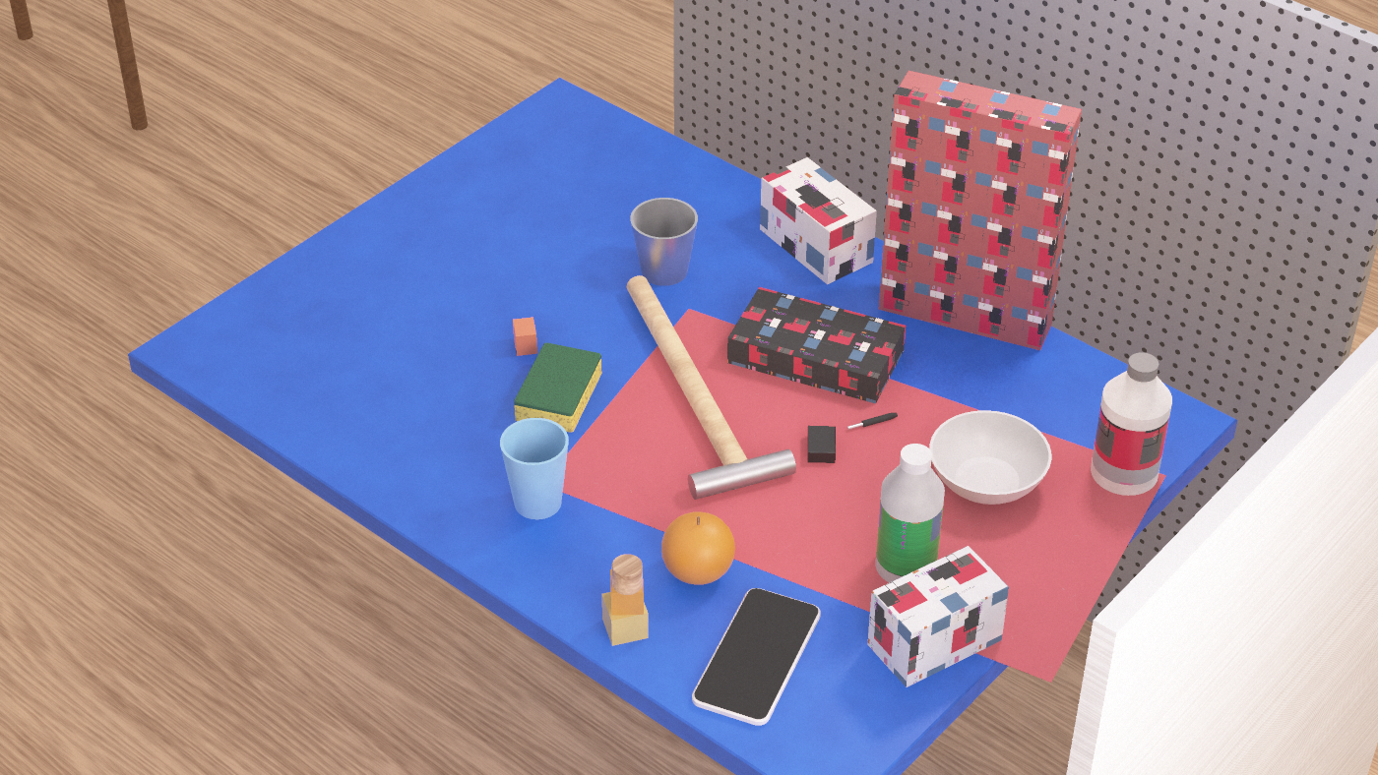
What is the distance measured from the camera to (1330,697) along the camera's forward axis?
7.682ft

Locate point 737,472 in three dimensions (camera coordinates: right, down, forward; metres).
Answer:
(0.050, 0.088, 2.406)

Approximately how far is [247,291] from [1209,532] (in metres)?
1.281

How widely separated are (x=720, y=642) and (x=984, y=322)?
0.548 m

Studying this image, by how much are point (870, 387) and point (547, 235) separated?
46.2 cm

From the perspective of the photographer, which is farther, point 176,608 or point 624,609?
point 176,608

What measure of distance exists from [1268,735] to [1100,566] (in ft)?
0.796

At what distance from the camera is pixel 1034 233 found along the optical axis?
2484 mm

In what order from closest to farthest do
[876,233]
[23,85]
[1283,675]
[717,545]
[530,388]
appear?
[1283,675], [717,545], [530,388], [876,233], [23,85]

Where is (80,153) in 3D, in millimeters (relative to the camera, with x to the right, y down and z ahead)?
(-1045, -401, 4016)

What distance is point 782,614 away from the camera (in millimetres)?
2283

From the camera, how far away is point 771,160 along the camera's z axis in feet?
10.359

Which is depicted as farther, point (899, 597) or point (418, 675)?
point (418, 675)

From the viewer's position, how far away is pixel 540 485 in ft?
7.706

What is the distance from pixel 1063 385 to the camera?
2543 mm

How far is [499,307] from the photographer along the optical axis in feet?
8.658

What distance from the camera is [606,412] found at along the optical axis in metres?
2.509
